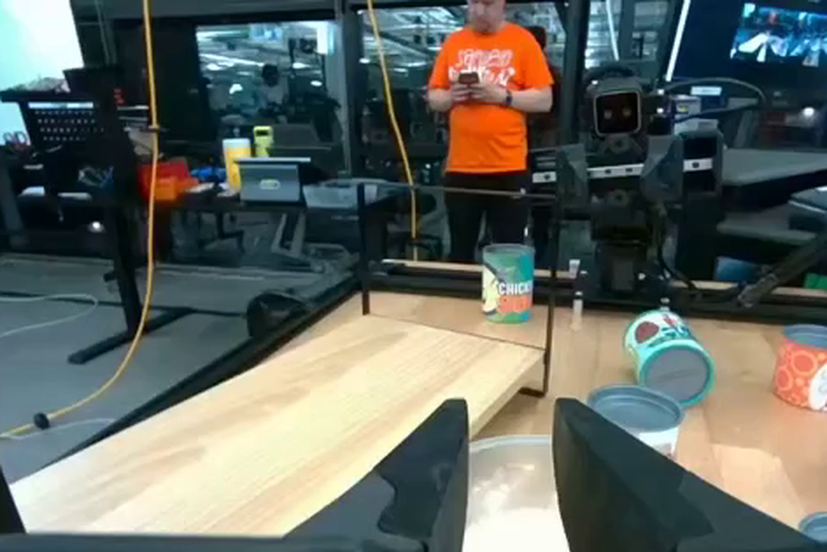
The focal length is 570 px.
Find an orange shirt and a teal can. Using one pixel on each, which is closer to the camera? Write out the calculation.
Orange shirt: at (503, 55), depth ≈ 221.0 cm
Teal can: at (507, 260), depth ≈ 66.6 cm
Comparison: 66.6 < 221.0
Closer to the camera: teal can
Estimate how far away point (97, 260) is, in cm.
386.1
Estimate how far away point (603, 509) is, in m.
0.08
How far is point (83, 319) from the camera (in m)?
3.10
